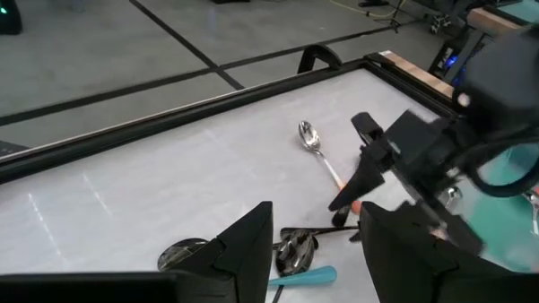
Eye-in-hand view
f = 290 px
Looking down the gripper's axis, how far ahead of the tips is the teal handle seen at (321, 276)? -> 5.8 in
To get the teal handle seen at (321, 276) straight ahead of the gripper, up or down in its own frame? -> down
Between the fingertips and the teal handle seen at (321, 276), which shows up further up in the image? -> the fingertips
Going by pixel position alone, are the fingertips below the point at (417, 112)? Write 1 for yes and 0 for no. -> 1
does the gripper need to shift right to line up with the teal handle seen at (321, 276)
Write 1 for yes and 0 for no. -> 1
